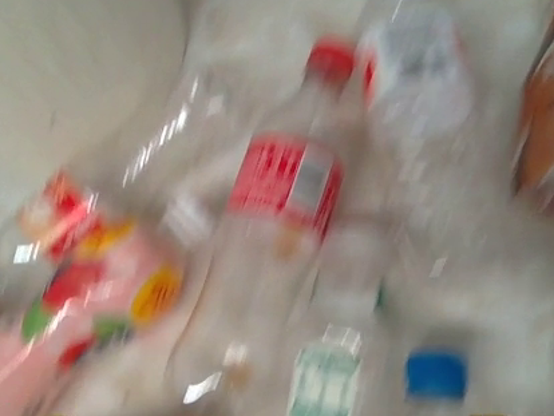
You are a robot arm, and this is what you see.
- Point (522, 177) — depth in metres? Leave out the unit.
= 0.27
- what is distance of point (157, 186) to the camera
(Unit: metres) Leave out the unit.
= 0.38
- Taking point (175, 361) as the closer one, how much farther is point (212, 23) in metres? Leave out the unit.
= 0.10
